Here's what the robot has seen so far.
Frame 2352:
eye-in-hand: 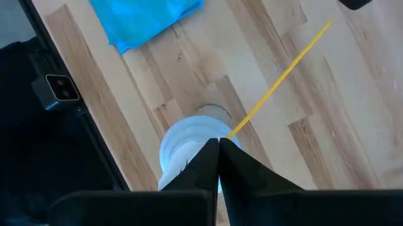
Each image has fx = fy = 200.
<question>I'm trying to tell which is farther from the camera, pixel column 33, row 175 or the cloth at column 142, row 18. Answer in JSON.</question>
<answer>{"answer": "pixel column 33, row 175"}</answer>
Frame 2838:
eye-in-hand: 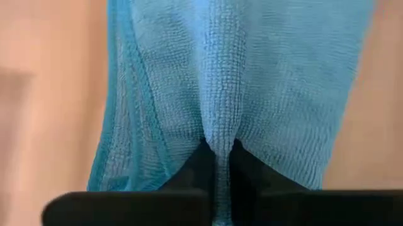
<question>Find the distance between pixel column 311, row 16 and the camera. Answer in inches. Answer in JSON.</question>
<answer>{"answer_in": 4.4}</answer>
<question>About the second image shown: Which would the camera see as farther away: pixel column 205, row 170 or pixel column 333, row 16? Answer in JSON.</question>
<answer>{"answer": "pixel column 333, row 16"}</answer>
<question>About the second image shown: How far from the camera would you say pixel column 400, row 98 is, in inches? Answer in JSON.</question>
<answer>{"answer_in": 4.2}</answer>
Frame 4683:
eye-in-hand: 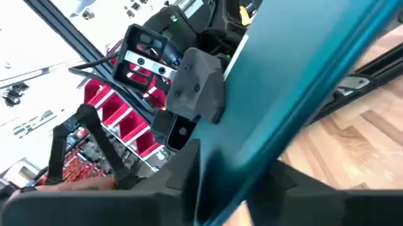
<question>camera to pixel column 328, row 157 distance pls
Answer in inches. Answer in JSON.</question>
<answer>{"answer_in": 15.2}</answer>
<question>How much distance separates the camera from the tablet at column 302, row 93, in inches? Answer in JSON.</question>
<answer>{"answer_in": 2.2}</answer>
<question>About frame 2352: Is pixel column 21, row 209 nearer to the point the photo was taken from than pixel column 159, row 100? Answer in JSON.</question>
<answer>{"answer": false}</answer>
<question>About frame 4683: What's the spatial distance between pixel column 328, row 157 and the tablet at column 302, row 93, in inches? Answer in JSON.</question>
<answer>{"answer_in": 16.0}</answer>
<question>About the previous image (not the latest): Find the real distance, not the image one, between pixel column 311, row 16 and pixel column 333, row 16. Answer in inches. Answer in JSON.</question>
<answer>{"answer_in": 0.5}</answer>
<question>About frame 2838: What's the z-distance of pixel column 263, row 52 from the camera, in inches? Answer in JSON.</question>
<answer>{"answer_in": 4.4}</answer>
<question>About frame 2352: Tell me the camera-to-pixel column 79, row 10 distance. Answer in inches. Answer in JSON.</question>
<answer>{"answer_in": 12.8}</answer>
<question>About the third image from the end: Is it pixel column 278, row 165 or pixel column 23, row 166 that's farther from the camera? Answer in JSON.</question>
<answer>{"answer": "pixel column 23, row 166"}</answer>
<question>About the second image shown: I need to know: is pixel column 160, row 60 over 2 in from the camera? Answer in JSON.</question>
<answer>{"answer": true}</answer>
